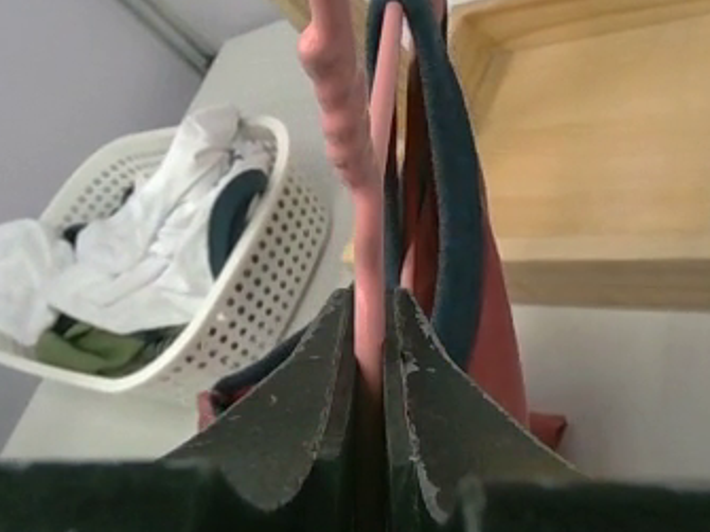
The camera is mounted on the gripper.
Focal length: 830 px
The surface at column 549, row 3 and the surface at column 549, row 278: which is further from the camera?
surface at column 549, row 3
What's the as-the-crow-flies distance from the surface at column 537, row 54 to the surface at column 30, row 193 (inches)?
22.8
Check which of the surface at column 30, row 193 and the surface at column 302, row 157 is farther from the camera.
surface at column 30, row 193
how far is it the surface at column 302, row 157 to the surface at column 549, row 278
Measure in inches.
13.9
